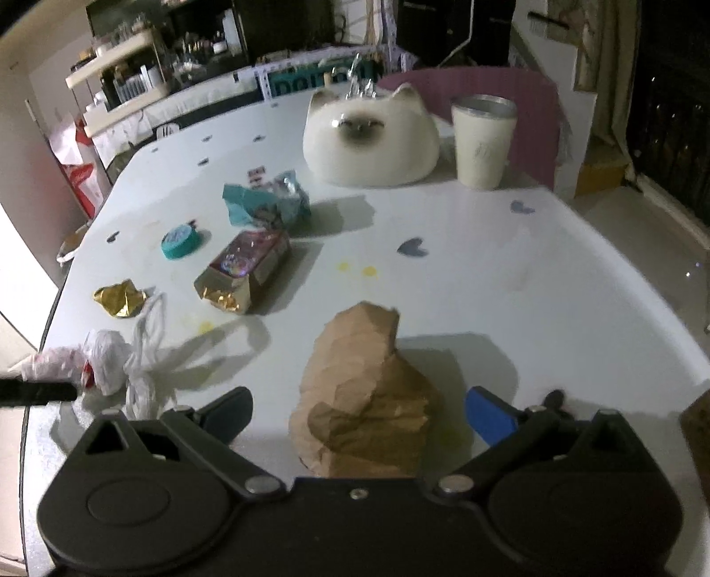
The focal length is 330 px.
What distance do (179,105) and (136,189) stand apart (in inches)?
19.43

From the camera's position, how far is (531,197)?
1.154ft

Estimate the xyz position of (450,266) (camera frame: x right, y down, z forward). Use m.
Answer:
(0.079, -0.038, 0.289)

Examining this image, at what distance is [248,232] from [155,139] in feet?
2.92

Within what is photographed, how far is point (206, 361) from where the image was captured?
0.25 meters

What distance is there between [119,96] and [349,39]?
0.83m

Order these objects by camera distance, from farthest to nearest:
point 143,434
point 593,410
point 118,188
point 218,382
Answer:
point 118,188
point 218,382
point 593,410
point 143,434

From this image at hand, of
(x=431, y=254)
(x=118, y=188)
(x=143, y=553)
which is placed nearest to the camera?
(x=143, y=553)

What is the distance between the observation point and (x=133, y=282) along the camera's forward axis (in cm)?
32.6

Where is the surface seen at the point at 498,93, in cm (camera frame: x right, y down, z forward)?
(45.0, -71.0, 86.1)

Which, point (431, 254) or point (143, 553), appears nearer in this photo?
point (143, 553)

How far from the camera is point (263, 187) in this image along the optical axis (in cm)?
28.5

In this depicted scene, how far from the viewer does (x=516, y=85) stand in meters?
0.86

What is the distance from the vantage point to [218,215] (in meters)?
0.39

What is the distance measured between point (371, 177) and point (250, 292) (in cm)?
20.2

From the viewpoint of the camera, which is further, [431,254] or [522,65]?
[522,65]

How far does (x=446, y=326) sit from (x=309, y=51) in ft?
3.80

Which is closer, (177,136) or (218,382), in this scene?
(218,382)

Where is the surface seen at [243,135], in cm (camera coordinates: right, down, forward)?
(-24.7, -35.9, 59.0)

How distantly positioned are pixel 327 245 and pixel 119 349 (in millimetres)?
220

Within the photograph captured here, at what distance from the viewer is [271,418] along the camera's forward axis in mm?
214

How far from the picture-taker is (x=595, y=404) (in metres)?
0.19

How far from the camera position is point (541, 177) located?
1.17 meters
